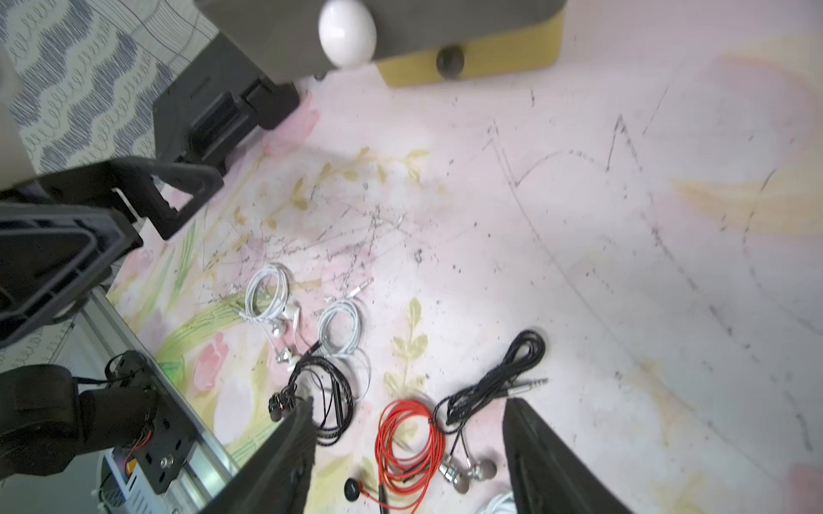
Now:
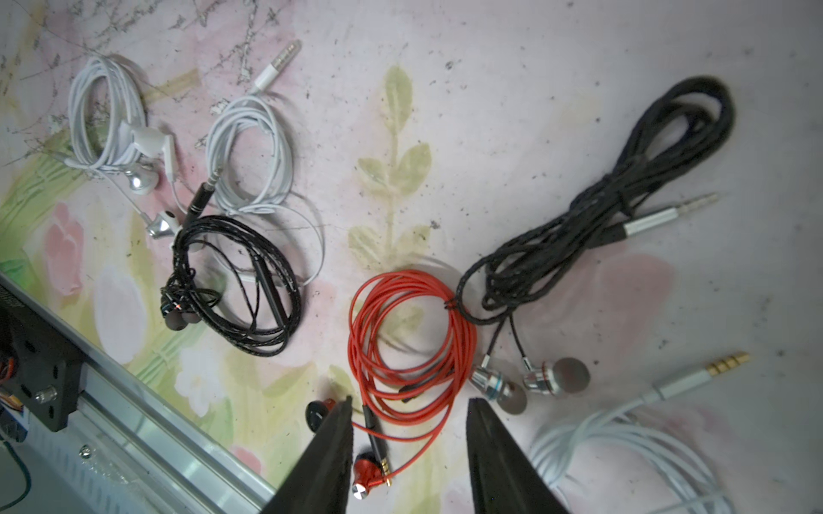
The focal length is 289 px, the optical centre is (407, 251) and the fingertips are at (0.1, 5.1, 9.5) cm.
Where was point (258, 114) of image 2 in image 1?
[349, 308]
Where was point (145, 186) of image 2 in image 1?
[279, 333]
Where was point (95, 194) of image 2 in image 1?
[244, 330]
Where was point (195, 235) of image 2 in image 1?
[306, 366]
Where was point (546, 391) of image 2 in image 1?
[476, 479]
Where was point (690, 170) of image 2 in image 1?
[533, 367]
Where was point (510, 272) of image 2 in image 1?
[460, 406]
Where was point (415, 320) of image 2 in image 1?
[413, 430]
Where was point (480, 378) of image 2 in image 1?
[443, 469]
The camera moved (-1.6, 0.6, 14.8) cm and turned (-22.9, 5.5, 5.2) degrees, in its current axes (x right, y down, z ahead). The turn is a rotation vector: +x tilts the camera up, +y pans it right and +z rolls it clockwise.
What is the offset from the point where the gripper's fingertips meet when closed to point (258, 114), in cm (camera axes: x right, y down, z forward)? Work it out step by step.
Match in image 1: (349, 308)
Lens distortion: small, but non-square pixels can throw off triangulation
Depth: about 13.8 cm
Right of the camera: about -7.2 cm
Down from the camera: about -6.1 cm
Offset = (right, down, depth) - fingertips = (-7.2, -6.1, 13.8) - (0.1, 5.1, 9.5) = (-7.3, -11.2, 4.3) cm
Is that point where the fingertips would close? no
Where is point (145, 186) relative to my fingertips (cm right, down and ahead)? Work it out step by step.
Match in image 1: (279, 333)
Lens distortion: small
Without the rotation = (279, 333) rotated by (22.9, -5.5, -5.2) degrees = (253, 229)
Parallax in x = 253 - 145 = 108 px
Pixels from centre = 253 - 407 = -154 px
Depth = (focal length * move right - pixels from centre * move ahead) / parallax = (289 * (-1.6) - (-154) * 14.8) / 108 = (-462.4 - (-2279.2)) / 108 = 1816.8 / 108 = 16.8 cm
Right of the camera: about -15.3 cm
Down from the camera: about -3.5 cm
Offset = (right, down, depth) - fingertips = (-15.3, -3.5, 16.8) - (0.1, 5.1, 9.5) = (-15.4, -8.6, 7.3) cm
Is that point where the fingertips would close? no
